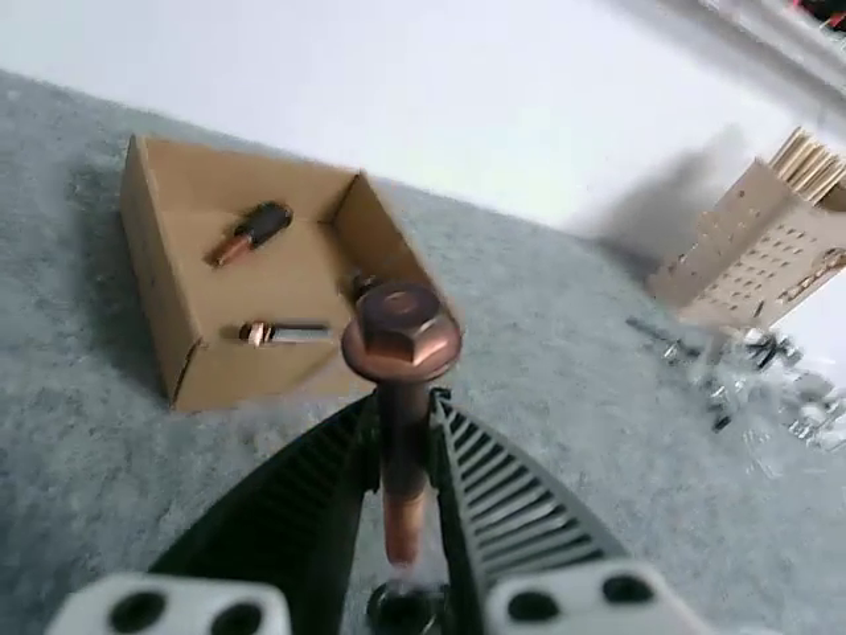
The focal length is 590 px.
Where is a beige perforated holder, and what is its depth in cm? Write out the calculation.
Location: (768, 248)
Opposite edges: (690, 320), (809, 204)
Size in pixels = sqrt((809 - 690)**2 + (320 - 204)**2) = 166 px
Real size ~ 15.2 cm
Distance from the camera = focal length * real size / size in pixels = 590 * 15.2 / 166 = 54.0 cm
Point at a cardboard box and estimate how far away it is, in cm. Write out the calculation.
Location: (187, 192)
Opposite edges: (137, 276), (412, 250)
Size in pixels = sqrt((412 - 137)**2 + (276 - 250)**2) = 276 px
Real size ~ 15.4 cm
Distance from the camera = focal length * real size / size in pixels = 590 * 15.4 / 276 = 32.9 cm
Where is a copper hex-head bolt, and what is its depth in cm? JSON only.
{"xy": [401, 343], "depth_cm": 9.5}
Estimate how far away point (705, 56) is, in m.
0.521
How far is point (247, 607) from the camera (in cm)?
7.0
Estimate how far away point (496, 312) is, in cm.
45.5
